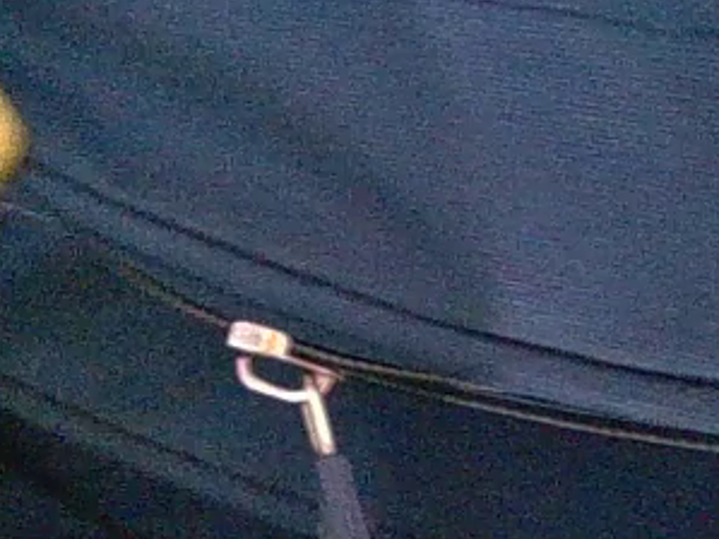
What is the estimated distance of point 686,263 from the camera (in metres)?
0.09

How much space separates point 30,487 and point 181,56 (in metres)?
0.08

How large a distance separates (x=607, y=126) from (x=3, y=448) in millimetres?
116

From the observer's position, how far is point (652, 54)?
89mm

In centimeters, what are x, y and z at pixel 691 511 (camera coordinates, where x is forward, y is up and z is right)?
(11.2, -2.9, 4.0)

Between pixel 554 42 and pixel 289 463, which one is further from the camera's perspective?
pixel 289 463

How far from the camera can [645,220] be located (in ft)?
0.31

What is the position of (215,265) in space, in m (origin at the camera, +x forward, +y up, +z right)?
(0.114, 0.000, -0.017)

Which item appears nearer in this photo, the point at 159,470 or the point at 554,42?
the point at 554,42

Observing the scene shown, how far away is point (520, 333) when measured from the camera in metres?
0.10

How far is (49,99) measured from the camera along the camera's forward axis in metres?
0.12

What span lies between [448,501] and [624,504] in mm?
22

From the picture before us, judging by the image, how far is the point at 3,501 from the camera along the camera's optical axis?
15.9 centimetres

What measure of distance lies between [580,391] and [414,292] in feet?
0.07

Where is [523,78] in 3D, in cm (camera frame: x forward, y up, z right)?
(9.4, 1.9, 1.7)

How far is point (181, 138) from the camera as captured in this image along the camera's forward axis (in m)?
0.11

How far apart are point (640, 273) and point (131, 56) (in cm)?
6.5

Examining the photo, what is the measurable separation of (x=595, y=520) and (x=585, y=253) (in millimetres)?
39

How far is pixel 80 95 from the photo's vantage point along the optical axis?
12.0 centimetres

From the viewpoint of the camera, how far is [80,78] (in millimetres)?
119
